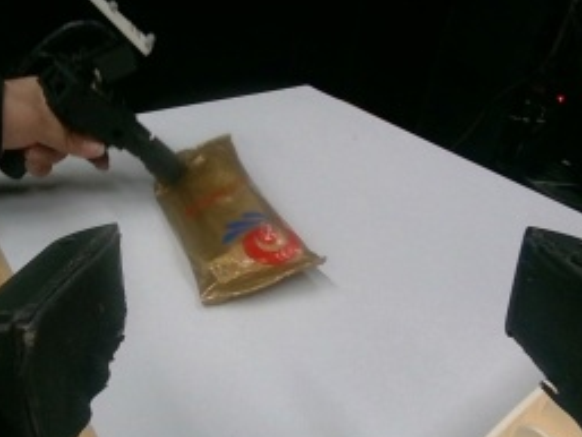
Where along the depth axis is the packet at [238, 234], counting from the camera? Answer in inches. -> 14.7 in
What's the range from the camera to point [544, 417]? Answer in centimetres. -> 23.3 cm
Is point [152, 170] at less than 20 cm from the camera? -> No
